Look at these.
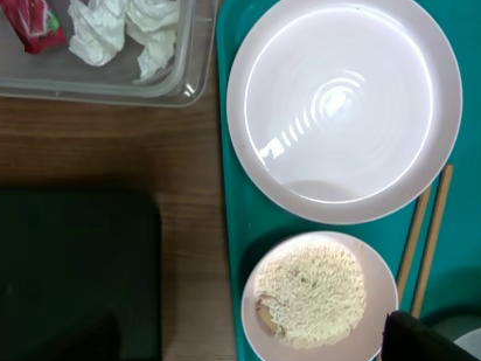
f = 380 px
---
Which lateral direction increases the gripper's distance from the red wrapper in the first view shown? right
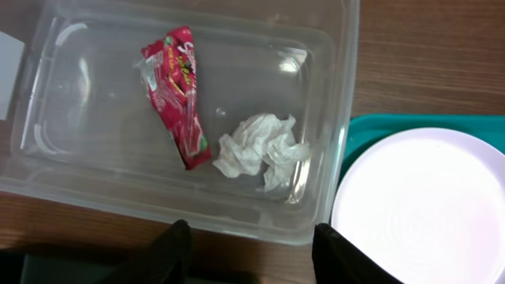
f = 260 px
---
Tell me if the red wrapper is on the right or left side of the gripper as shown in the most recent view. left
